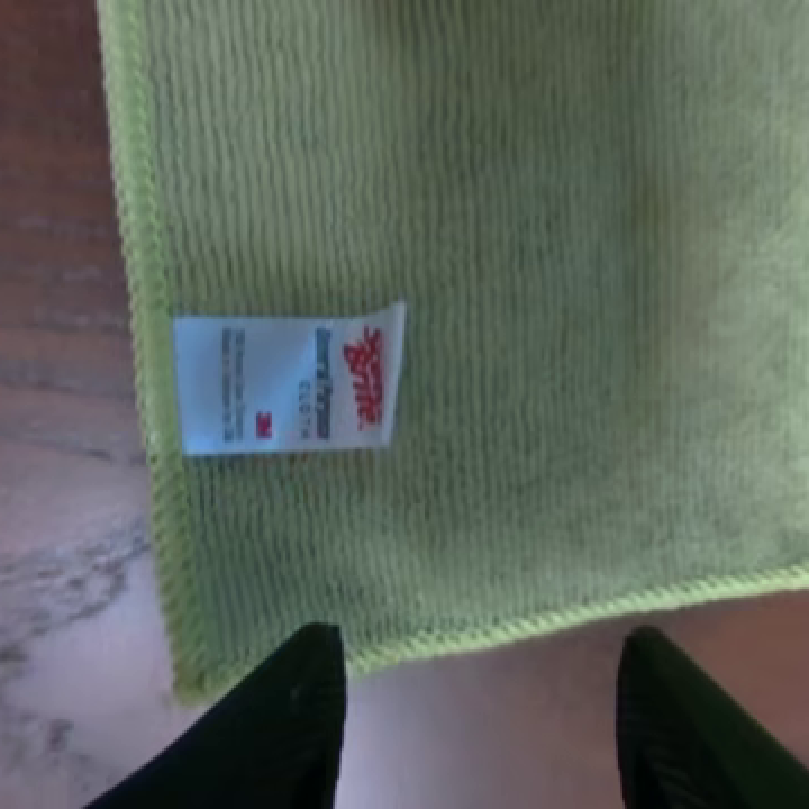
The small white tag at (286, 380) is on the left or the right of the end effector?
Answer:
Left.
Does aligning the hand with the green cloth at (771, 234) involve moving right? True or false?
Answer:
true
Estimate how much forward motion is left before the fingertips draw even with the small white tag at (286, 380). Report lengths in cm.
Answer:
3.2cm.
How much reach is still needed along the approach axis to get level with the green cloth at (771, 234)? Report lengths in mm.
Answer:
58mm from the fingertips.
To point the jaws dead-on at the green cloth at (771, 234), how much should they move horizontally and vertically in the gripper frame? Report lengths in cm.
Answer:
Go 5.3cm right and 4.3cm up.
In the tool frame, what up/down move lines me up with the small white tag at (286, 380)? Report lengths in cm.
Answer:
It's 2.6cm up in the gripper's frame.
